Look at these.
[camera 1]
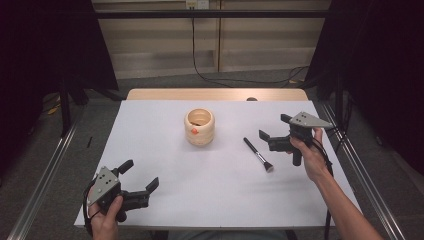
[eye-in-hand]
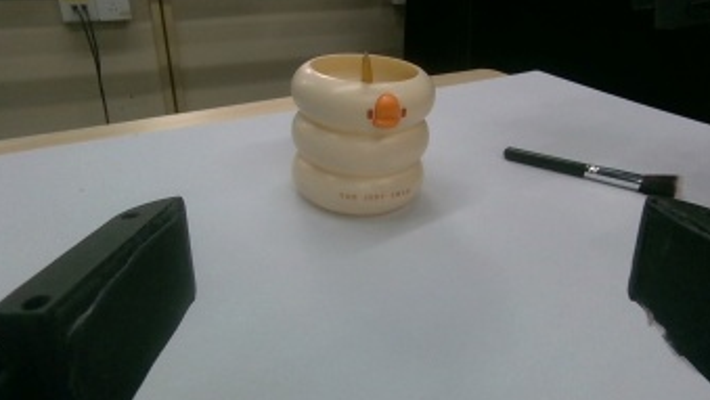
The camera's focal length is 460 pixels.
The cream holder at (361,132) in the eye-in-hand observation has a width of 4in.
